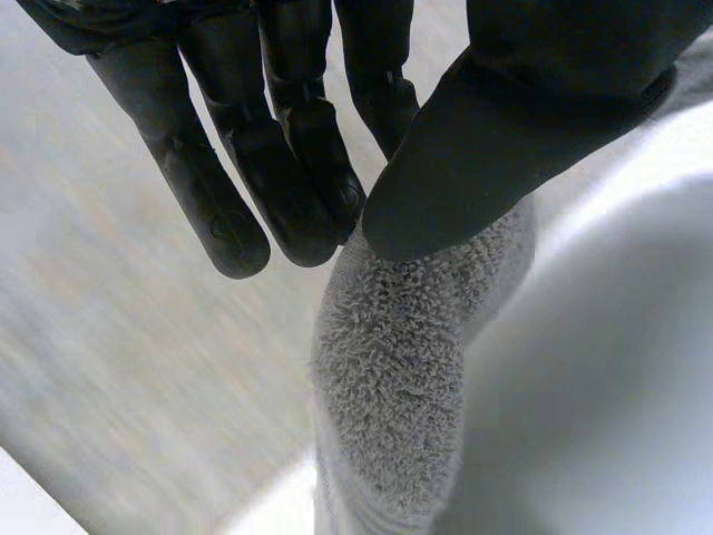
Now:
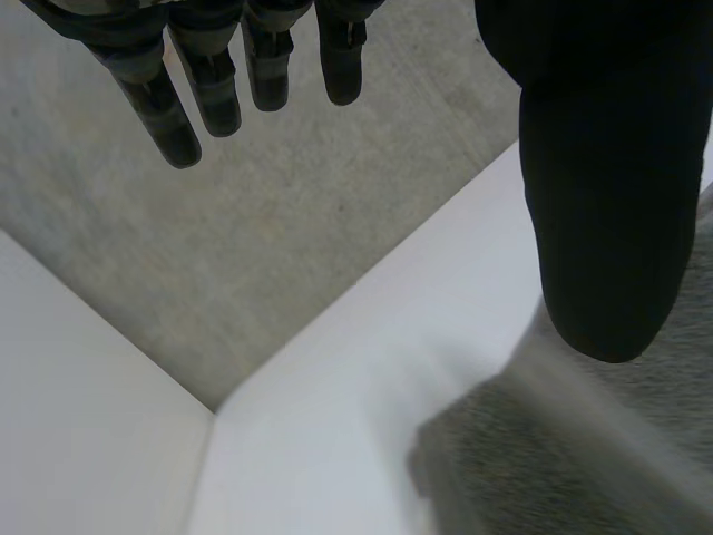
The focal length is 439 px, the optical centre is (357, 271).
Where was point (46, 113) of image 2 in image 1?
[19, 269]
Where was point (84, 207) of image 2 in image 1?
[43, 364]
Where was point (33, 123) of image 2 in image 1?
[4, 278]
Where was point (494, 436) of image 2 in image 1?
out of view
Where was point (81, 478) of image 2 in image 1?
out of view
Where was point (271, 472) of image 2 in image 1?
out of view
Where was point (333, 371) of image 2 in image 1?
out of view
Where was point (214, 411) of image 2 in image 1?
out of view
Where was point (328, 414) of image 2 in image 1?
out of view
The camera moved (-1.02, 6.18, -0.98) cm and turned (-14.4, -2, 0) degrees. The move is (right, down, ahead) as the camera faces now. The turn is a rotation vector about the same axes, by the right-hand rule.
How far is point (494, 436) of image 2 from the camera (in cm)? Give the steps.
Same point in image 1: out of view, so can't triangulate
Depth by eye ~ 26.6 cm
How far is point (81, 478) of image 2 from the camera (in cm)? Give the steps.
Same point in image 1: out of view, so can't triangulate
Depth by eye ~ 39.9 cm
